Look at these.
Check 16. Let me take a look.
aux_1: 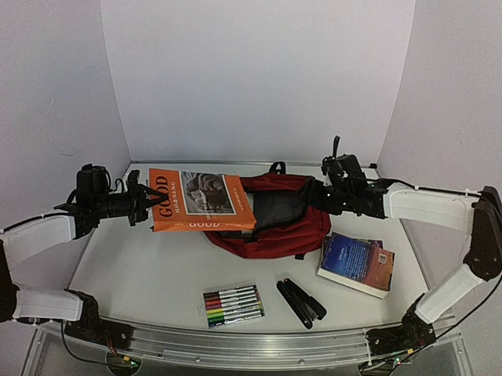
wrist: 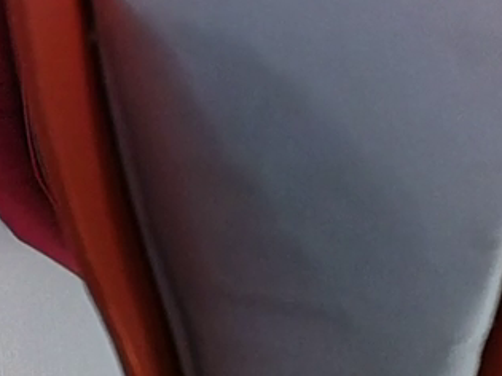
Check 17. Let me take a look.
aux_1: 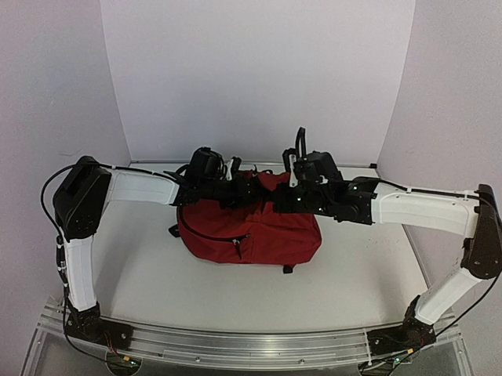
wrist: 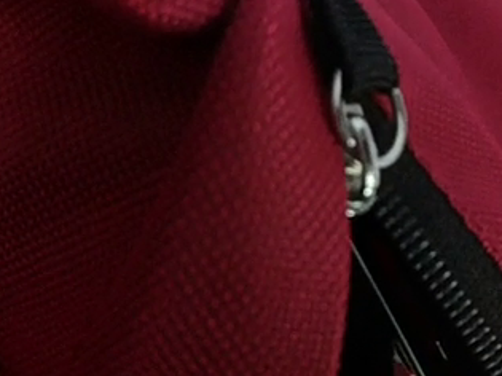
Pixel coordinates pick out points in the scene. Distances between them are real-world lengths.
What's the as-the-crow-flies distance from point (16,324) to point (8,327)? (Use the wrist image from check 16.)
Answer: 0.006 meters
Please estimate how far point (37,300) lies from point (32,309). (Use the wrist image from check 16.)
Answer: 0.006 meters
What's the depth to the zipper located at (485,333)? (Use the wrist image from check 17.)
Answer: 0.063 meters
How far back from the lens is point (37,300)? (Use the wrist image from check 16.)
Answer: 0.297 meters
